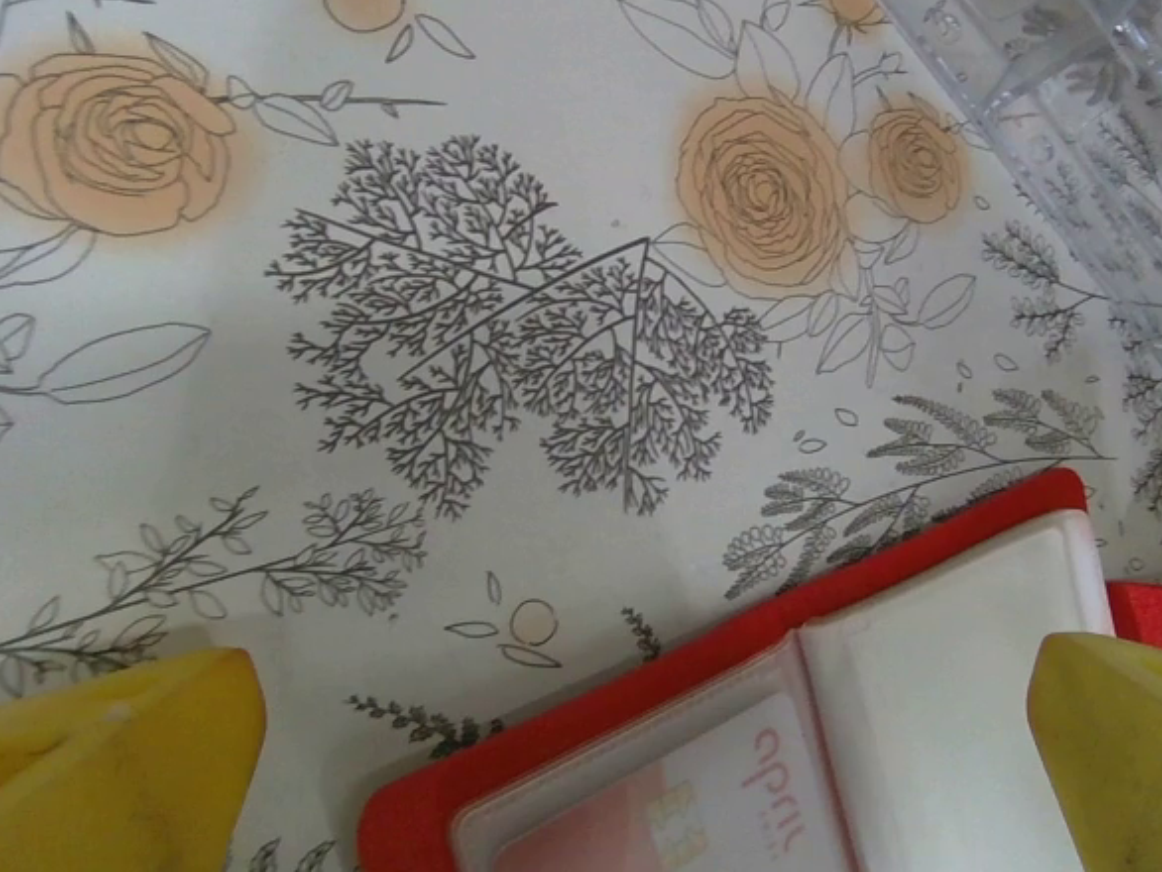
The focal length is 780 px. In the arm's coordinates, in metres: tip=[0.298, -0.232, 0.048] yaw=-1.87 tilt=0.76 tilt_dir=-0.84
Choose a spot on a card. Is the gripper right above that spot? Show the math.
Card: pixel (734, 801)
Going straight down, the gripper lands at: (557, 649)
Error right in the picture ≈ 0.028 m
Error up in the picture ≈ -0.025 m
Picture right, in the arm's axes = (cos(yaw), sin(yaw)) = (cos(-1.87), sin(-1.87)) = (-0.295, -0.956)
Picture up, in the arm's axes = (-sin(yaw), cos(yaw)) = (0.956, -0.295)
Move = error right × picture right + error up × picture up = 0.028 × (-0.295, -0.956) + (-0.025) × (0.956, -0.295) = (-0.032, -0.019) m
Target = tip + move = (0.298, -0.232) + (-0.032, -0.019) = (0.266, -0.251) m
Length of the move = √((-0.032)² + (-0.019)²) = 0.037 m
Lined up (within 0.02 m)? 0.037 ≥ 0.02, so no
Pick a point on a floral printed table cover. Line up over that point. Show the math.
Floral printed table cover: pixel (492, 298)
Going straight down, the gripper lands at: (557, 649)
Error right in the picture ≈ -0.012 m
Error up in the picture ≈ 0.055 m
Picture right, in the arm's axes = (cos(yaw), sin(yaw)) = (cos(-1.87), sin(-1.87)) = (-0.295, -0.956)
Picture up, in the arm's axes = (-sin(yaw), cos(yaw)) = (0.956, -0.295)
Move = error right × picture right + error up × picture up = -0.012 × (-0.295, -0.956) + 0.055 × (0.956, -0.295) = (0.056, -0.005) m
Target = tip + move = (0.298, -0.232) + (0.056, -0.005) = (0.354, -0.237) m
Length of the move = √(0.056² + (-0.005)²) = 0.056 m
Lined up before the move (within 0.02 m)? 0.056 ≥ 0.02, so no
